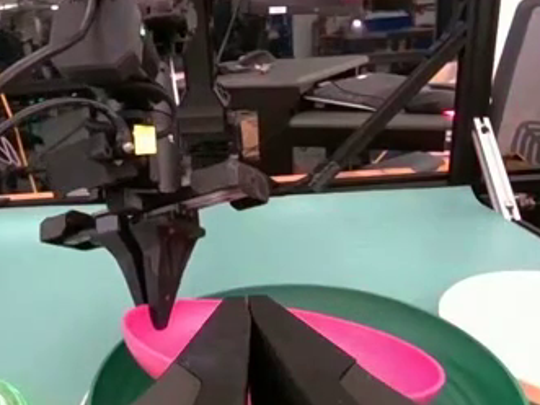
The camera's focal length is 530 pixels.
### How far is pixel (491, 252) from where the picture was taken? Reply in plain English.
Depth: 0.597 m.

### Any idea how far pixel (100, 296) is from pixel (532, 118)? Reply in plain English.
Approximately 1.274 m.

### Next, the distance between pixel (242, 98) and pixel (491, 252). Reply in plain English.
Straight line: 0.660 m.

### I want to know how far pixel (356, 113) is from the camera. Reply in plain English.
About 1.099 m from the camera.

### Pixel (486, 133) vs pixel (286, 92): is the first one nearer the camera?
Yes.

### How far does pixel (532, 118) lie from the point of view of this shot? Reply in plain English.
Close to 1.436 m.

